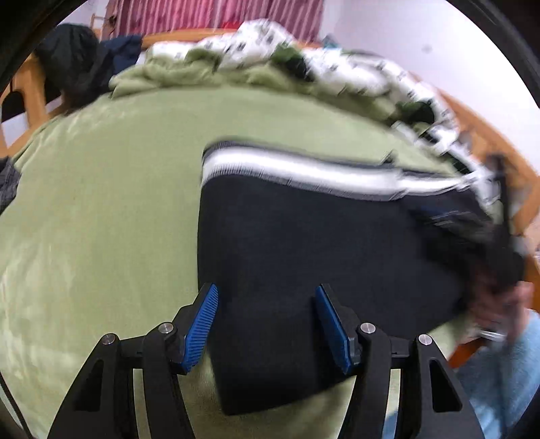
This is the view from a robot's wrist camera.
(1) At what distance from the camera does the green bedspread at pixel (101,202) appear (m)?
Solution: 0.182 meters from the camera.
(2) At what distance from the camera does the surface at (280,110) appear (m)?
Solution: 0.477 meters from the camera.
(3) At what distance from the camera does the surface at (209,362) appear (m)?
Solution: 0.111 meters from the camera.
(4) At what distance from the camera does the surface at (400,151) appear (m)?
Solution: 0.515 meters from the camera.
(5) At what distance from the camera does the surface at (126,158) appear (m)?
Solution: 0.244 meters from the camera.
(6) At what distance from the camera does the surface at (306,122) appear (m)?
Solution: 0.449 meters from the camera.
